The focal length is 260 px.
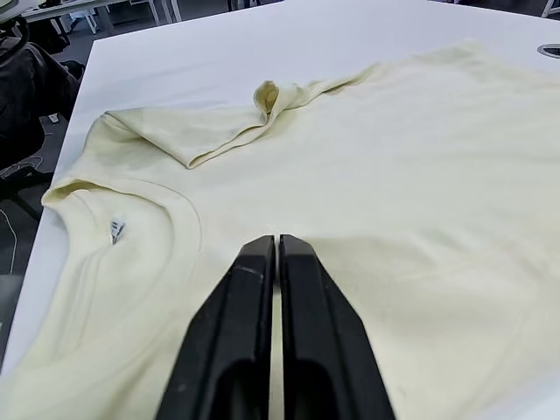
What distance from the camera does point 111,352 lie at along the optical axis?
113 millimetres

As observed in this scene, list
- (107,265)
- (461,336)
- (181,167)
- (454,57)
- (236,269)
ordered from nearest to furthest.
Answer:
(236,269)
(461,336)
(107,265)
(181,167)
(454,57)

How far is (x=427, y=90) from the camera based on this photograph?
28.8 centimetres

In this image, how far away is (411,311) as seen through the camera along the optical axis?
0.423ft

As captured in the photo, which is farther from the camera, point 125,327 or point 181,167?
point 181,167

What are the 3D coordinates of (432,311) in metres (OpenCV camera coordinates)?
(0.074, 0.041, 0.128)

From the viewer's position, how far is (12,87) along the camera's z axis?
912 mm

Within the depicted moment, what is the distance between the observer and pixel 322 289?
0.219ft

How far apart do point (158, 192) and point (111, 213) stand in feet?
0.115

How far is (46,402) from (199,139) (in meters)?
0.216

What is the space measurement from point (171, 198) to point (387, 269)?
0.510 feet

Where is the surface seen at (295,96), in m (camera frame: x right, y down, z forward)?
(0.016, -0.136, 0.279)

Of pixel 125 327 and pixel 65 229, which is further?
pixel 65 229

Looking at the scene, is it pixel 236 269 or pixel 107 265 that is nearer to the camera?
pixel 236 269

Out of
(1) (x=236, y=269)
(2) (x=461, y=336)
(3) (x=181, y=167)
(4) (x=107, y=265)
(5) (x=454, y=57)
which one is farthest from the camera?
(5) (x=454, y=57)

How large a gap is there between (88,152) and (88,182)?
0.196ft

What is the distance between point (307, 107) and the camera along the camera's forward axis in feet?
0.927

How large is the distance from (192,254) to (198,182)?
0.075 m

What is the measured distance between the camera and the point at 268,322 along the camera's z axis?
0.202 ft

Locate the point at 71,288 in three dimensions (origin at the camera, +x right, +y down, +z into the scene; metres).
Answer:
(-0.118, 0.035, 0.151)

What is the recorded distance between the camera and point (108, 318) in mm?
133

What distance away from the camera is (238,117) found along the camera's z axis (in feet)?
0.908
